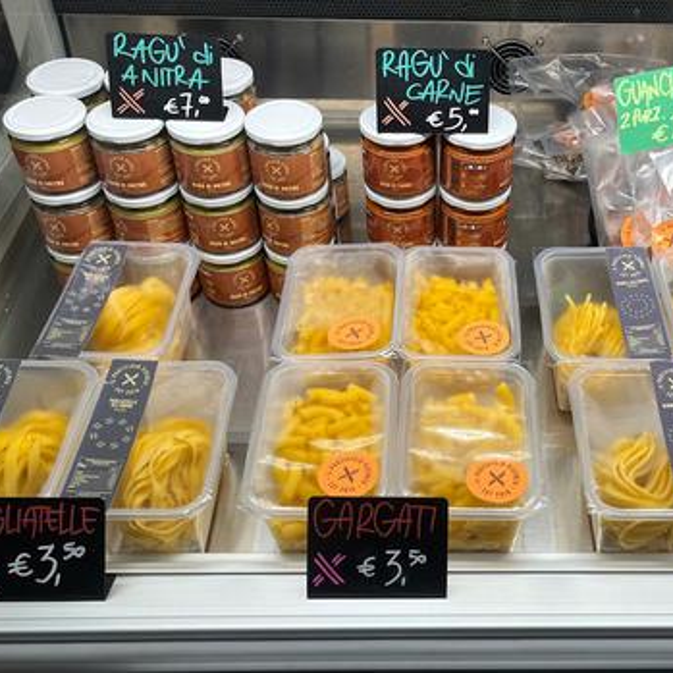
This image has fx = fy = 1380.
Can I get the width of the plastic container of pasta at (x=172, y=456)? Approximately 11.4 centimeters.
What is the depth value of the plastic container of pasta at (x=172, y=456)? Approximately 102.5 centimeters.
distance the black price tag at (x=31, y=548) and the plastic container of pasta at (x=172, y=456) Approximately 12.7 centimeters.
